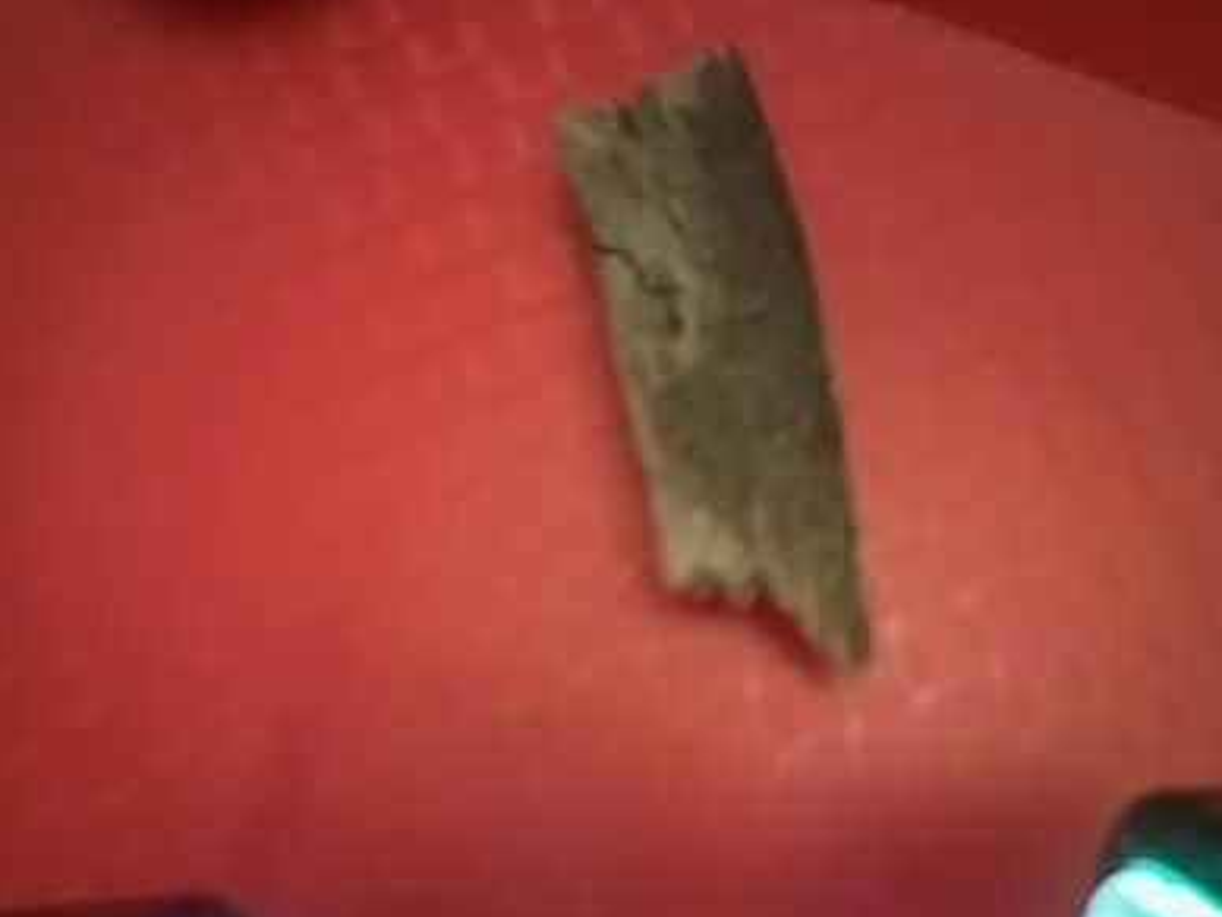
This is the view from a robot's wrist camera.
- Grasp planning: width of the wood chip at (675, 181)?
- 2.0 cm.
- Depth to the wood chip at (675, 181), please.
- 10.3 cm.
- Work out how long the wood chip at (675, 181) is.
- 5.5 cm.
